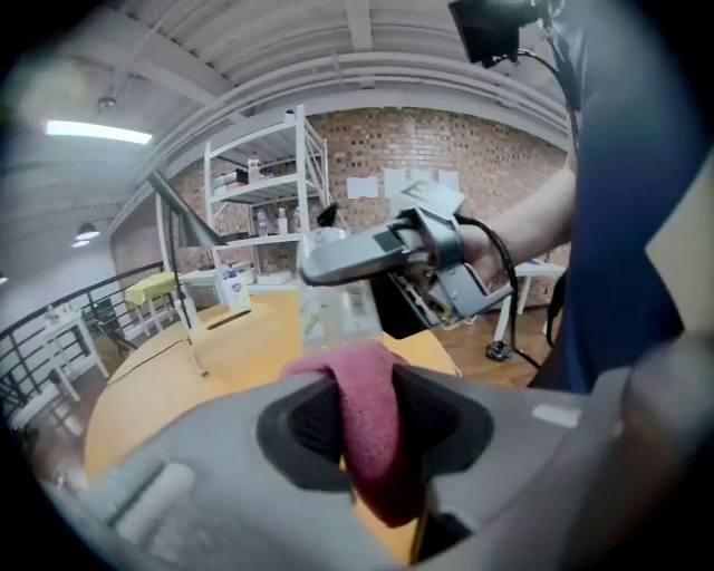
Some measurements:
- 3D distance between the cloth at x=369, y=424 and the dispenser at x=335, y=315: 0.07 m.
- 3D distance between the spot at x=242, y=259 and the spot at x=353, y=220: 1.42 m.
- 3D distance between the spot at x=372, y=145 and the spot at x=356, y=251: 1.77 m.
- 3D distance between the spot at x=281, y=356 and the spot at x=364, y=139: 1.83 m.
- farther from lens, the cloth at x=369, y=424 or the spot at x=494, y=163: The spot at x=494, y=163.
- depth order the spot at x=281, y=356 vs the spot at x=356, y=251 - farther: The spot at x=281, y=356.
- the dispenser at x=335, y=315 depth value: 0.12 m.
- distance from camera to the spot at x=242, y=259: 1.77 m.
